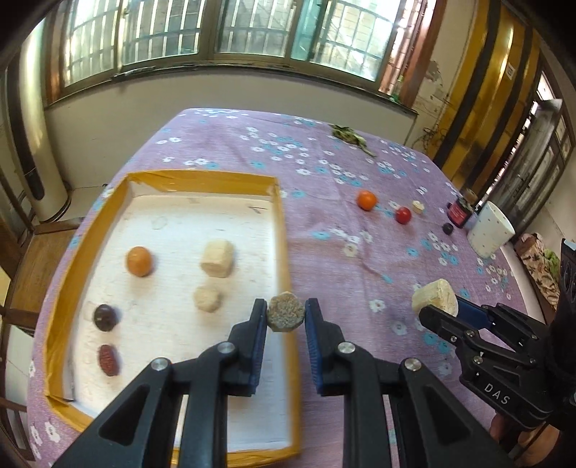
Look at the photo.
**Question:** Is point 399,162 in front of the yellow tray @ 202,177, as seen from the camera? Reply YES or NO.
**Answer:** NO

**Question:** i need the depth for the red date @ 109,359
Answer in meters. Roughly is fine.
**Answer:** Around 0.13 m.

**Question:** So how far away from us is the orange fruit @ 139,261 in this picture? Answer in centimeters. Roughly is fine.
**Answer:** It's roughly 19 cm from the lens.

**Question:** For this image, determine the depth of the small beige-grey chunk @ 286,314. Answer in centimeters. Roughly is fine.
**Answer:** Somewhere near 11 cm.

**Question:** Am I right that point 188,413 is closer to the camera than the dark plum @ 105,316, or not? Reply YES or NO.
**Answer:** YES

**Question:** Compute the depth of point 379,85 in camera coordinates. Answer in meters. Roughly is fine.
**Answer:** That's 1.06 m.

